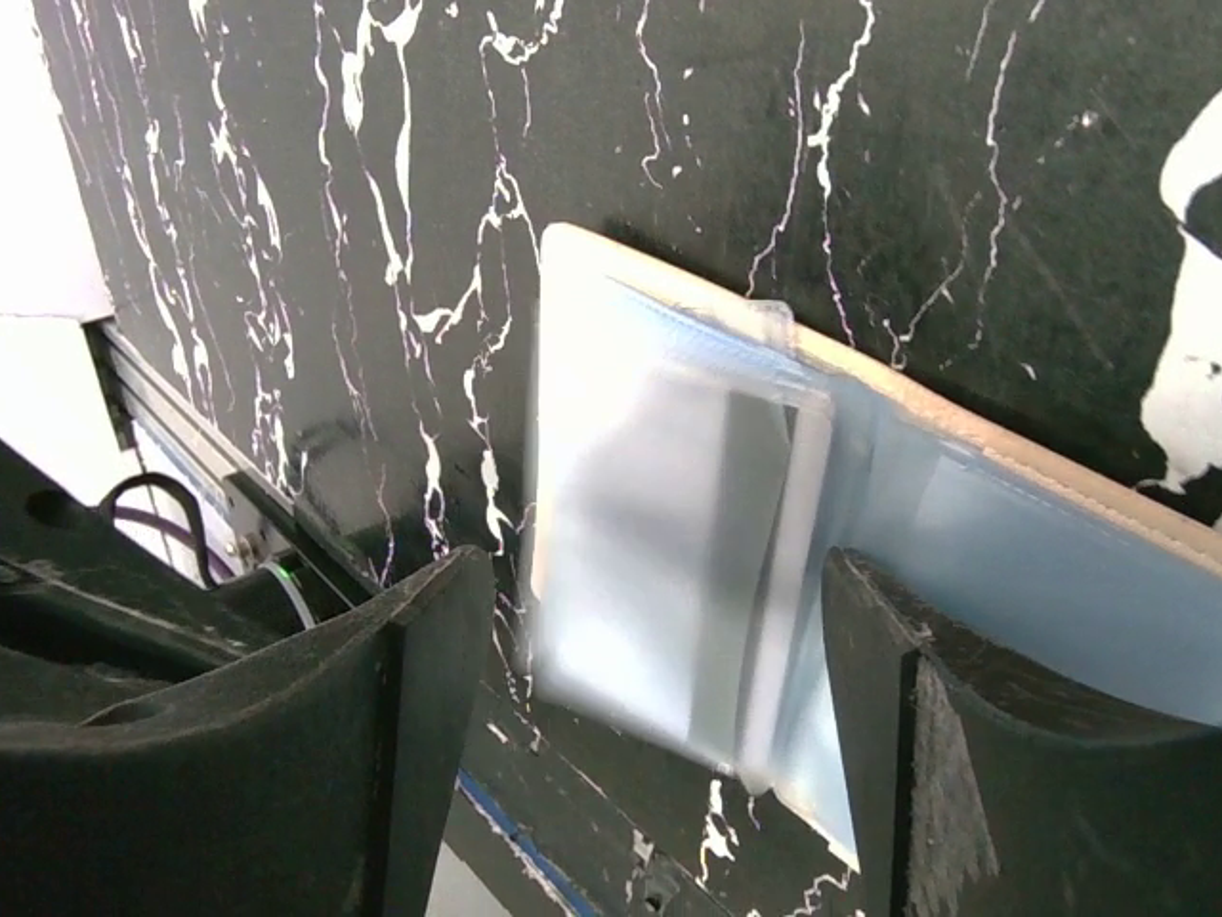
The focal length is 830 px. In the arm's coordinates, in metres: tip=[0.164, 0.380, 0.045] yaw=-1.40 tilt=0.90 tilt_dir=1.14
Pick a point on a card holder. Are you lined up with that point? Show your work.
Card holder: pixel (1070, 574)
Spot straight below the gripper: (728, 527)
Gap right in the image ≈ 0.062 m
Gap up in the image ≈ 0.015 m, after correcting for the viewing angle (in raw pixels, the point is below the landing spot)
Image right, in the arm's axes = (cos(yaw), sin(yaw)) = (cos(-1.40), sin(-1.40)) = (0.170, -0.985)
Image up, in the arm's axes = (-sin(yaw), cos(yaw)) = (0.985, 0.170)
Move = gap right * image right + gap up * image up = 0.062 * (0.170, -0.985) + 0.015 * (0.985, 0.170) = (0.025, -0.059) m
Goal = tip + move = (0.164, 0.380) + (0.025, -0.059) = (0.189, 0.321) m
Length of the move = sqrt(0.025^2 + (-0.059)^2) = 0.064 m
Lined up (within 0.02 m)? 0.064 >= 0.02, so no
